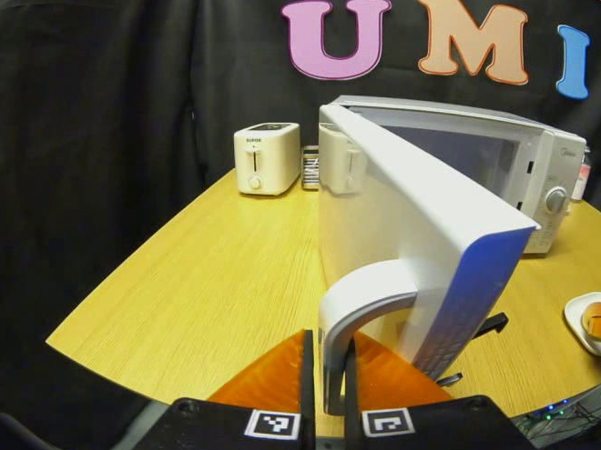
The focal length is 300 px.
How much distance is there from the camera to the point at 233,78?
71.2cm

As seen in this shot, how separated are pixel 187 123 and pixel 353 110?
59.1 centimetres

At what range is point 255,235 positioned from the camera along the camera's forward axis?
466 mm

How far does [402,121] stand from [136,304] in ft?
1.397

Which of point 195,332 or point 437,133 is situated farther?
point 437,133

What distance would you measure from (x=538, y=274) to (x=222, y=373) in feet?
1.502

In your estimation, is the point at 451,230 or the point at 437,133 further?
the point at 437,133

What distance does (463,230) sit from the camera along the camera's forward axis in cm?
7.5

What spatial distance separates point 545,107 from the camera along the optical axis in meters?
0.553

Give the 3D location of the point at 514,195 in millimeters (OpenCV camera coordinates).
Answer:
(328, -46, 359)

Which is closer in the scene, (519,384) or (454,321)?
(454,321)

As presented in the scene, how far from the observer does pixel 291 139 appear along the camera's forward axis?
58.3 cm

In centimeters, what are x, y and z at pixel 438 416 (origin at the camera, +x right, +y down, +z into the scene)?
(3.9, 6.7, 6.2)

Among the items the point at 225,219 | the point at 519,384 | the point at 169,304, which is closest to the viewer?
the point at 519,384

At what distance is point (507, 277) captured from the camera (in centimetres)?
8.0

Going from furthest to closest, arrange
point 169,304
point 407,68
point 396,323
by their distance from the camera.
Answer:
point 407,68
point 169,304
point 396,323

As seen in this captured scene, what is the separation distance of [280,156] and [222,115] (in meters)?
0.350

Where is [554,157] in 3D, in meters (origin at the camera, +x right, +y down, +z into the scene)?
(0.354, -0.102, 0.282)

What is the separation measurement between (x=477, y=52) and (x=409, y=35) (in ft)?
0.642

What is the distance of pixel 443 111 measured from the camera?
308 millimetres

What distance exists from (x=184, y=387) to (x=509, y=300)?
1.298 ft

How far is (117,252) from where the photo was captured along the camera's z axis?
0.564 metres

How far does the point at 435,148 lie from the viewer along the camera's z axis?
1.232 ft
